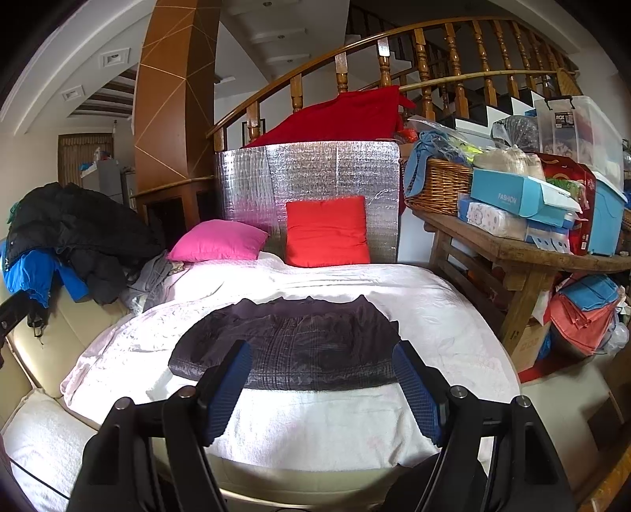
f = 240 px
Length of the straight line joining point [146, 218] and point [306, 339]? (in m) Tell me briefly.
~1.113 meters

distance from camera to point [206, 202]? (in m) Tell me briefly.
The camera is 1.214 meters from point [206, 202].

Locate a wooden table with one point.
[524, 256]

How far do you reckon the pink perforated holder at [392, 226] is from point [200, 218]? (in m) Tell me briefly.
This image doesn't seem to have a pink perforated holder in it.

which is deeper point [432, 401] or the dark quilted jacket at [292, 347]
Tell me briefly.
Farther: the dark quilted jacket at [292, 347]

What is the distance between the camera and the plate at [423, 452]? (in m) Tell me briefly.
There isn't a plate in this view.

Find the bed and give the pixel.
[327, 425]

